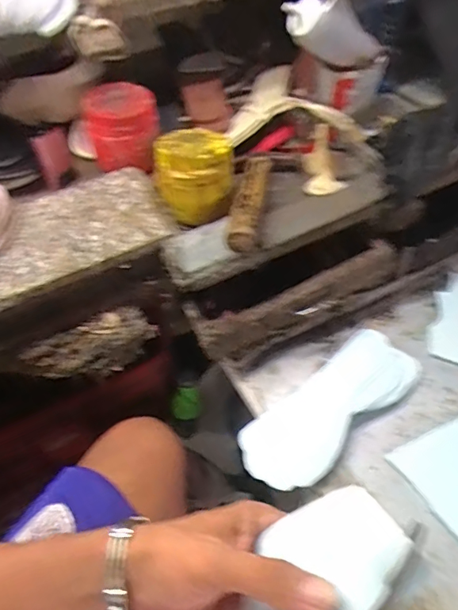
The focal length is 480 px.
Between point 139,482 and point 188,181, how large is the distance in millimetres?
358

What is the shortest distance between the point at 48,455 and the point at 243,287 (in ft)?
1.676

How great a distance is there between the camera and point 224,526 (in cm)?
30.4

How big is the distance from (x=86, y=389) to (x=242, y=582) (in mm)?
636

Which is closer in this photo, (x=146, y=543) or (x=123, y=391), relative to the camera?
(x=146, y=543)

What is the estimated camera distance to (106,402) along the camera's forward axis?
2.907 feet

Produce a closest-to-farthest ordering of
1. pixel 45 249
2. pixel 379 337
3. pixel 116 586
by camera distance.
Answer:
pixel 116 586, pixel 45 249, pixel 379 337

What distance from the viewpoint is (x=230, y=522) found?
12.05 inches

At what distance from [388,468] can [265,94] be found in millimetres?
589

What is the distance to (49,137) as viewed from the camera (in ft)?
2.137

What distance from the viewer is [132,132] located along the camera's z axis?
0.657 meters

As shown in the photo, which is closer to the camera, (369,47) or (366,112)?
(369,47)

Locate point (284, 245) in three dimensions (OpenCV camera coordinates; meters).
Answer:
(0.072, -0.076, 0.616)

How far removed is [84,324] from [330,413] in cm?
33.2

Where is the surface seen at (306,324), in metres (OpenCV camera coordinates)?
(0.116, 0.029, 0.716)

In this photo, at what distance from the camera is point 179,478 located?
1.810 ft

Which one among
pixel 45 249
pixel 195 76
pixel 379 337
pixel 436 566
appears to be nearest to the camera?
pixel 436 566

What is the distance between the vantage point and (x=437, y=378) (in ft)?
2.108

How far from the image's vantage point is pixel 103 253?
58.6cm

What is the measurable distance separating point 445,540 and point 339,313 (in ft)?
1.075

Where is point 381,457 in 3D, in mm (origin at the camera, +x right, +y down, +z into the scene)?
(183, 183, 572)

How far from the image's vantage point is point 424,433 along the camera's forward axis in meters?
0.589

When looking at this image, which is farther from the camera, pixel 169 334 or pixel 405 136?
pixel 169 334
